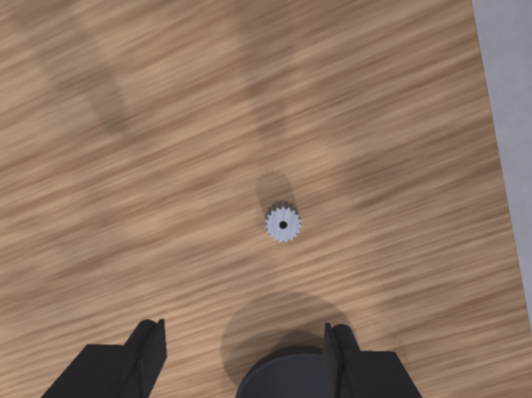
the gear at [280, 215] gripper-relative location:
right by 0.021 m, up by 0.048 m and forward by 0.078 m
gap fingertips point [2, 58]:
0.255 m
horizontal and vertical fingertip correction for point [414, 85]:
right by 0.114 m and up by 0.137 m
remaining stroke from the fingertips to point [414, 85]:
0.098 m
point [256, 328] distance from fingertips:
0.120 m
